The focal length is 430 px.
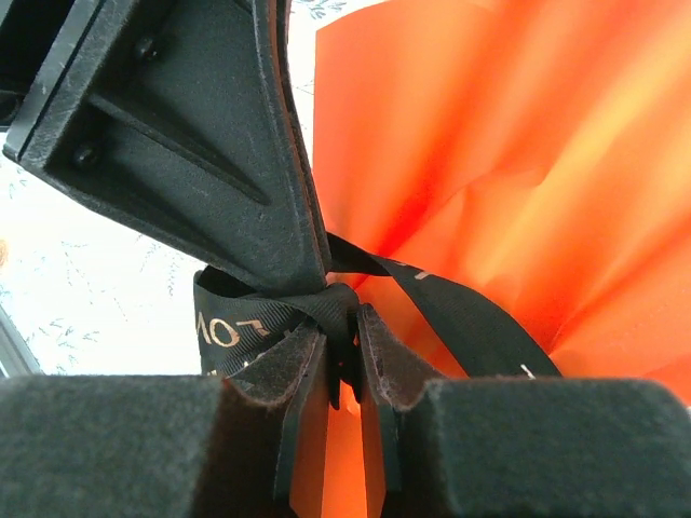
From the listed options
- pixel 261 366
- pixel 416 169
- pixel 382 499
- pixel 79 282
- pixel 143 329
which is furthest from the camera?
pixel 79 282

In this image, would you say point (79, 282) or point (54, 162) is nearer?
point (54, 162)

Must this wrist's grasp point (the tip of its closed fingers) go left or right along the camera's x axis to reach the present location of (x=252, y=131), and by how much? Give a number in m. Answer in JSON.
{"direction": "left", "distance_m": 0.024}

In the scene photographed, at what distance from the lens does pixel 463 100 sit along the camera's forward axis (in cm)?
19.7

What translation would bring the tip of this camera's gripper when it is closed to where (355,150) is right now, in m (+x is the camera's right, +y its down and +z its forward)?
(0.006, -0.070, 0.052)

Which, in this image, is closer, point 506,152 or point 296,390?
point 296,390

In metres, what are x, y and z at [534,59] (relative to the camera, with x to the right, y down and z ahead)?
(0.083, -0.088, 0.187)

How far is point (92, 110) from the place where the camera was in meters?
0.099

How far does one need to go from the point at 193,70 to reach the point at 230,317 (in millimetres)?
70

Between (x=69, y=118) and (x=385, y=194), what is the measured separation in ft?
0.426

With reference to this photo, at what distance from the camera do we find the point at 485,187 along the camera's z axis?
18.4 centimetres

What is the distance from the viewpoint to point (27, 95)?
93 millimetres

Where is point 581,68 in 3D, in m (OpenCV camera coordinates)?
(0.100, -0.081, 0.179)

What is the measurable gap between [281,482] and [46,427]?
0.039 metres

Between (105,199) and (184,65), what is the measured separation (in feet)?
0.127

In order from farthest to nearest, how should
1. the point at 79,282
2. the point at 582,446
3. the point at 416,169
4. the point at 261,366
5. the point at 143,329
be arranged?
1. the point at 79,282
2. the point at 143,329
3. the point at 416,169
4. the point at 261,366
5. the point at 582,446

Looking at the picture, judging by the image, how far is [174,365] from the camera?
0.276 metres

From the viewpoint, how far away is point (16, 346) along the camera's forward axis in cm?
34.1

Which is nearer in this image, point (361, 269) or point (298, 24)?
point (361, 269)

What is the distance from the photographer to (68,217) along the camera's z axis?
356mm

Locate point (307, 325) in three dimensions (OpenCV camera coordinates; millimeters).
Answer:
(-11, 19, 118)

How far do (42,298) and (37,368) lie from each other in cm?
5.6

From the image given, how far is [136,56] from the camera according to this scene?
0.099m

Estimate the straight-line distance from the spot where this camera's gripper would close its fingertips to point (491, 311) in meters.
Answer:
0.056

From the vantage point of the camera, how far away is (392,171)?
0.650 ft

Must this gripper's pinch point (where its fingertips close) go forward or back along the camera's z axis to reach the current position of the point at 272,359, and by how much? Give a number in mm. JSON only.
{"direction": "back", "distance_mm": 56}
